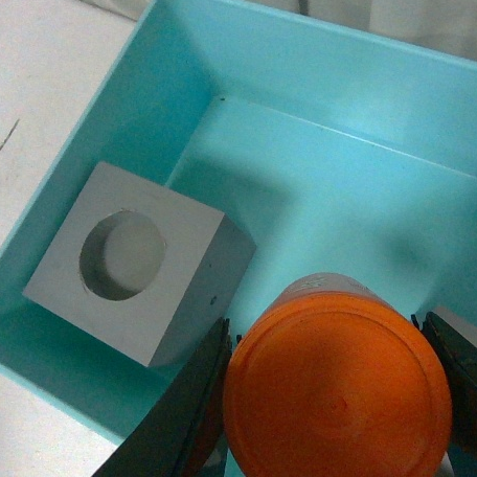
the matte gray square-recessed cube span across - 12 cm
